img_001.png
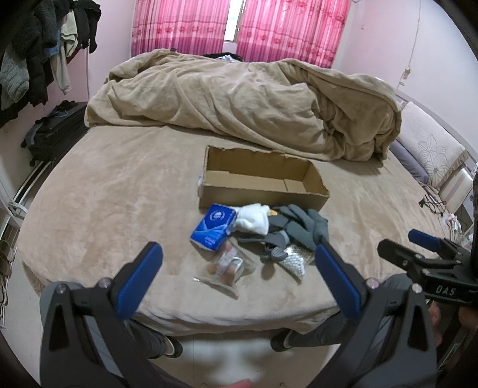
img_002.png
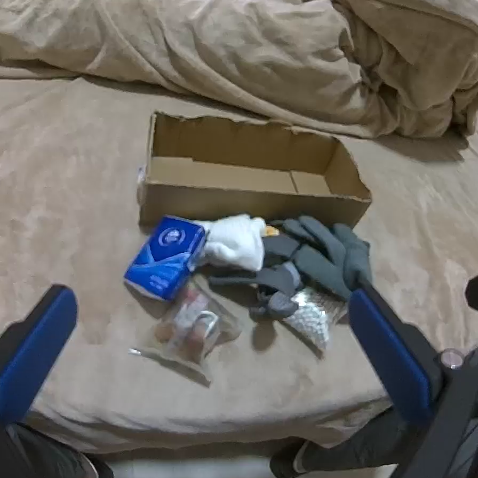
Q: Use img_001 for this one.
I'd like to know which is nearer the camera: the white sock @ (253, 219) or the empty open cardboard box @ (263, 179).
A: the white sock
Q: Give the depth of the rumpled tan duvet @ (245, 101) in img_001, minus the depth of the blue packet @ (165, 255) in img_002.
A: 8.6 inches
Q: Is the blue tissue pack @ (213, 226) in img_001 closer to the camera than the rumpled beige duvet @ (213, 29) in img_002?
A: yes
